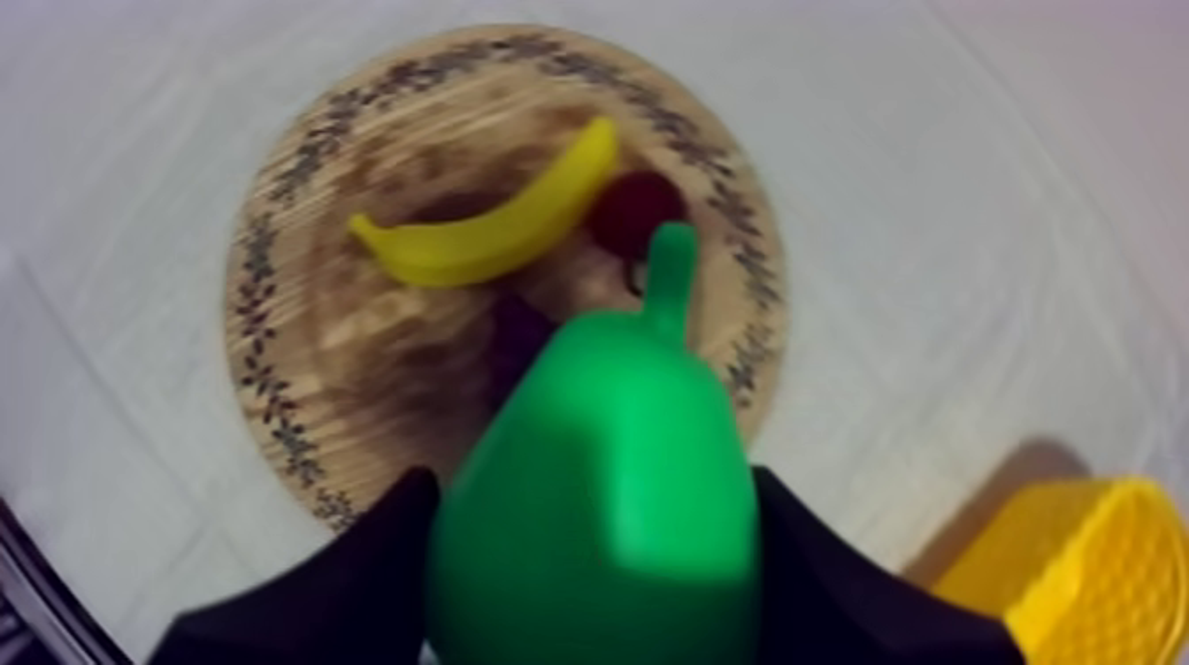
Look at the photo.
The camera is 36.2 cm above the tabletop.
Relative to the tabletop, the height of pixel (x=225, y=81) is 0.0 cm.
